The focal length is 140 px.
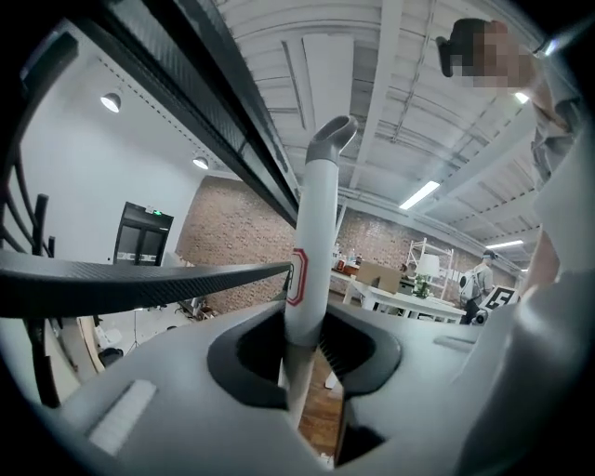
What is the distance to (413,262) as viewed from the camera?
3.17m

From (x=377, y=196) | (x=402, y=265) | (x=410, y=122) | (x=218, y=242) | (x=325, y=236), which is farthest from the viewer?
(x=218, y=242)

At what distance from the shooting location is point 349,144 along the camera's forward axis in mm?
2393

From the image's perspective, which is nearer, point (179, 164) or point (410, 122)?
point (410, 122)

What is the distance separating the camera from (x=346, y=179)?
11.693ft

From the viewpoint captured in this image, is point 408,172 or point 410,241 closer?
point 408,172

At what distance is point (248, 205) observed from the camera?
14.534ft

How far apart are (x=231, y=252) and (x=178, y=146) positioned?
417.3 centimetres

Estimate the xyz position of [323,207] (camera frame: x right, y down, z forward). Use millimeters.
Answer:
(15, -15, 81)

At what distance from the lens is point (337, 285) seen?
3564mm

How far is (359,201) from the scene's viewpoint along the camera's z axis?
12.401ft

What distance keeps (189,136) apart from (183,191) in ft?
6.74

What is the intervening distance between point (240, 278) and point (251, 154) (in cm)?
20.7

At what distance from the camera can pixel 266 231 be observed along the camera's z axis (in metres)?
4.15

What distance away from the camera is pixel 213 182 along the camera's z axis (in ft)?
16.34

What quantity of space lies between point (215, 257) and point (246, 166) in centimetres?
508.3

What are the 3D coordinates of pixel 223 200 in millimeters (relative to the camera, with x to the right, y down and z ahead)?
(-2750, -1227, 4685)

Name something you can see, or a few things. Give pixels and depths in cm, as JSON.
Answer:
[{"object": "baseball bat", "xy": [311, 242], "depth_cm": 7.9}]
